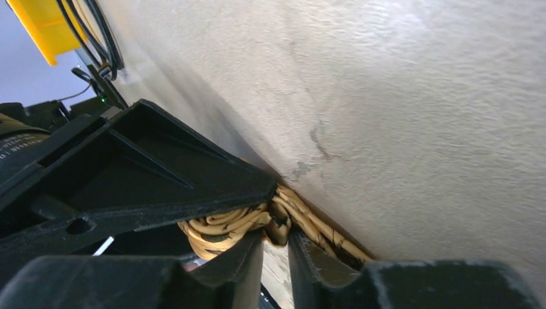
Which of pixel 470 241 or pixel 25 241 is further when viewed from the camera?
pixel 25 241

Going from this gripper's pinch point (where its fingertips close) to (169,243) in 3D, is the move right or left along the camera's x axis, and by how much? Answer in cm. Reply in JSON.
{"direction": "left", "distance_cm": 5.8}

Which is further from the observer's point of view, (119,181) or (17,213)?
(119,181)

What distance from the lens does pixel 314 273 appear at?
0.078 metres

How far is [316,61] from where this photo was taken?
0.083 metres

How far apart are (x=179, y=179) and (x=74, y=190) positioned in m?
0.045

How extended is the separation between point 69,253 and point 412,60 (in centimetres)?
13.3

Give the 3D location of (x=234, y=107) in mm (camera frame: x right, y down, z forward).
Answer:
(-22, -26, 142)

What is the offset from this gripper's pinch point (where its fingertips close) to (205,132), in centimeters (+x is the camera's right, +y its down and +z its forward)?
(-4.9, -5.4, 5.1)

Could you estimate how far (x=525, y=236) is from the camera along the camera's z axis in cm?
6.0

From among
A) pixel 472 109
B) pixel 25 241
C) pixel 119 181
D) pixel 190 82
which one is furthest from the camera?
pixel 190 82

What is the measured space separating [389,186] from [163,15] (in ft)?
0.483

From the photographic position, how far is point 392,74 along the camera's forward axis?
66mm

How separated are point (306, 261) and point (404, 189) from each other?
37 mm

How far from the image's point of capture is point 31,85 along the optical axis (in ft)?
2.169

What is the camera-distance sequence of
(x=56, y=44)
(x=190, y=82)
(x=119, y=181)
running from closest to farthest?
(x=119, y=181), (x=190, y=82), (x=56, y=44)

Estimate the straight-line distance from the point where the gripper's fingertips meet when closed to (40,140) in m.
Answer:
0.132

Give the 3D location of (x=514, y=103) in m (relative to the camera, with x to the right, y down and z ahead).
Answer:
(0.043, -0.010, 0.050)

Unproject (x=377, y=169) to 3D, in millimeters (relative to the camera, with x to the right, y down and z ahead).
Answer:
(30, 3, 85)

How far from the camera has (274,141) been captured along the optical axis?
0.127m

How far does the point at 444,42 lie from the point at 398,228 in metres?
0.059

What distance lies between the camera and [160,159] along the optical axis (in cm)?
13.7

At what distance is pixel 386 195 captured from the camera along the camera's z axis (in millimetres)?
88

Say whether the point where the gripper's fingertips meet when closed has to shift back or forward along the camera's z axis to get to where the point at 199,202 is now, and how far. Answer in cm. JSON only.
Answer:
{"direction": "back", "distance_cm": 2.3}

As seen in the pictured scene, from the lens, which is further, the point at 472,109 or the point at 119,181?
the point at 119,181

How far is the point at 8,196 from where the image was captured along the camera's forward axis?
10.4 cm

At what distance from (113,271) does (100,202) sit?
0.344 feet
